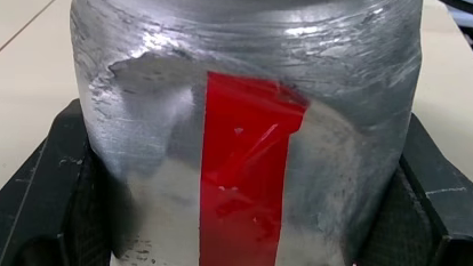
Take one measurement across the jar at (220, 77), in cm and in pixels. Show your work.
Actual span ~ 4.7 cm
Edges: (78, 77), (416, 77)
Span in pixels = 416 - 78 = 338 px
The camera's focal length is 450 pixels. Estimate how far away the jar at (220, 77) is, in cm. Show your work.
Distance from the camera = focal length * actual span / span in pixels = 450 * 4.7 / 338 = 6.3 cm
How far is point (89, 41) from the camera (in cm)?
6.2
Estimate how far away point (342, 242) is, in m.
0.068
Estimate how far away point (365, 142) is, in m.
0.059
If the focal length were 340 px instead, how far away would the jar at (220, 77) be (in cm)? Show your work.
Distance from the camera = focal length * actual span / span in pixels = 340 * 4.7 / 338 = 4.7 cm
